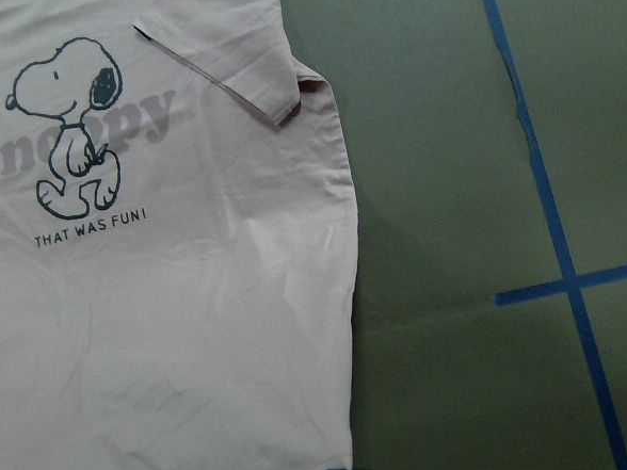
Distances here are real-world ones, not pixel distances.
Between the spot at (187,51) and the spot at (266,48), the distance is three inches.
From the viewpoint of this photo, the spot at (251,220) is seventeen inches away.
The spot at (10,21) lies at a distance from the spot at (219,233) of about twelve inches.
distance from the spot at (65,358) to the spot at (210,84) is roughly eleven inches
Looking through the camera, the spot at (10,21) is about nineteen inches away.
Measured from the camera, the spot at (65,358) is sixteen inches away.
